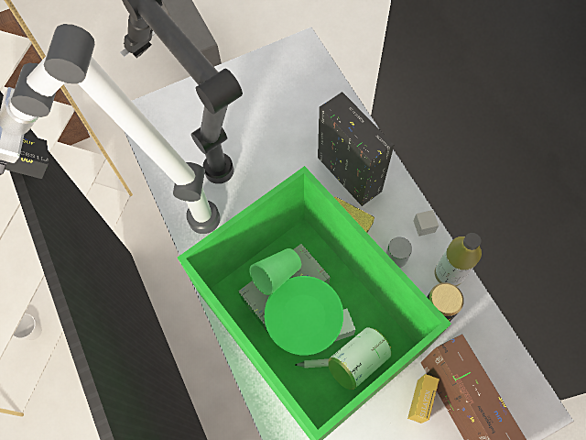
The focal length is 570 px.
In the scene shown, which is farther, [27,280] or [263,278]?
[27,280]

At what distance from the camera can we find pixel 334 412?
1139mm

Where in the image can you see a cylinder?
(399, 250)

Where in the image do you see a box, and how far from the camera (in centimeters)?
(423, 399), 106.7 centimeters

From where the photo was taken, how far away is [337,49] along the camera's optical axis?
255.0cm

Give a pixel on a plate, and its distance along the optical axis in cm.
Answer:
(304,315), 115.4 cm

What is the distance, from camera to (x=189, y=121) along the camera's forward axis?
4.680 feet

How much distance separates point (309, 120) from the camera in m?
1.419

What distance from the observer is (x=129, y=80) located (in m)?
2.511

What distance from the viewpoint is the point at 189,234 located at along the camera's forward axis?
1304 millimetres

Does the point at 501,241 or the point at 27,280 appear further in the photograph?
the point at 27,280

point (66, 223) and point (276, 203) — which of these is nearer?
point (276, 203)

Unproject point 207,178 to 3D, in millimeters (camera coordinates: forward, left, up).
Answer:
(1349, 201, 98)

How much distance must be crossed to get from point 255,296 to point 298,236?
191mm

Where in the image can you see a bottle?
(459, 259)

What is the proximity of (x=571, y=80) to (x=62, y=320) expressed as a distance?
1037 mm

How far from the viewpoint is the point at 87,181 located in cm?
196.7

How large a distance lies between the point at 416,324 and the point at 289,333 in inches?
9.75

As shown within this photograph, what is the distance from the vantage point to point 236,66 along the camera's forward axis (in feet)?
4.893

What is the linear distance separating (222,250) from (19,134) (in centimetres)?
41.4

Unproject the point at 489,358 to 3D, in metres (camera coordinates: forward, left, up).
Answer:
(1.176, -0.402, -0.284)
